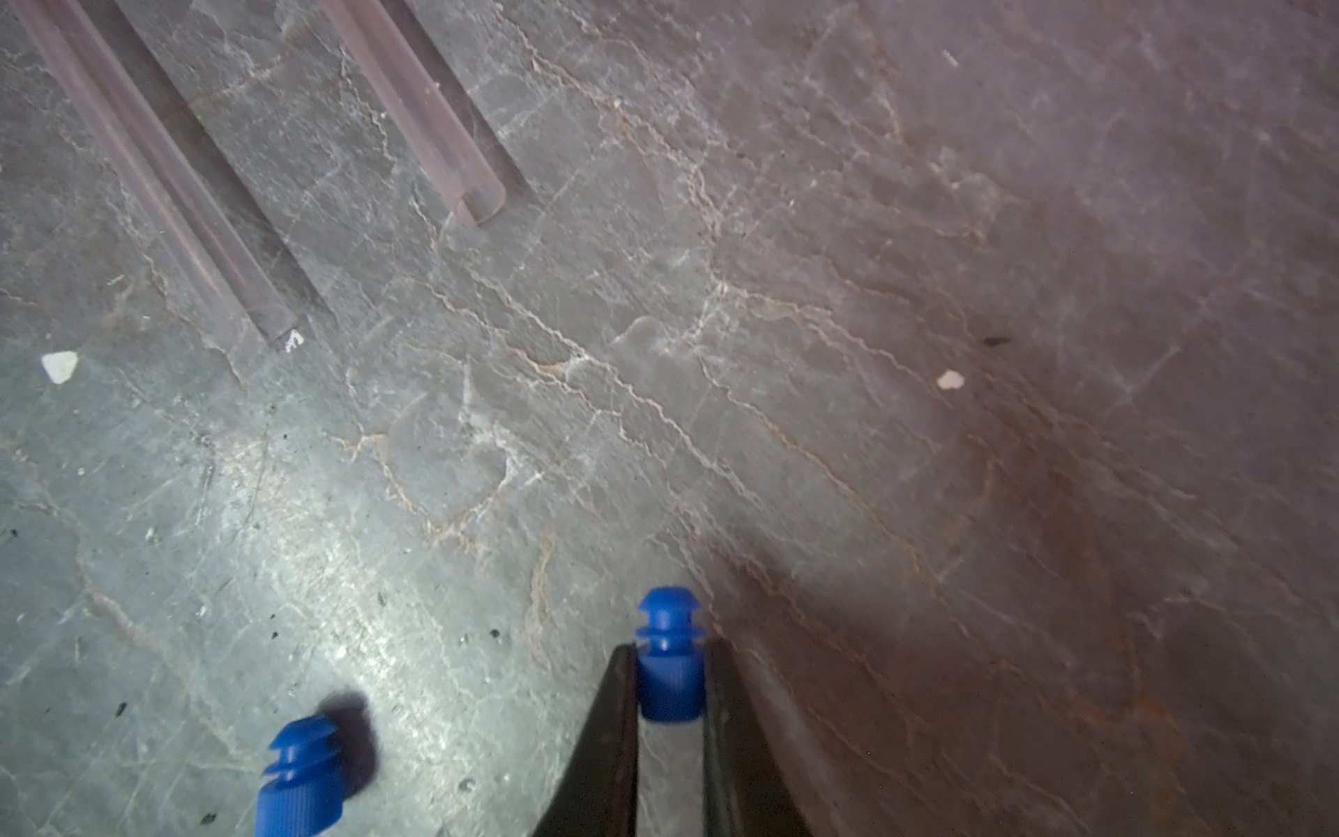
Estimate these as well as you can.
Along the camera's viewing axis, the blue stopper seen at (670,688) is 3.4 in out.
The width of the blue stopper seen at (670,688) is 0.5 in.
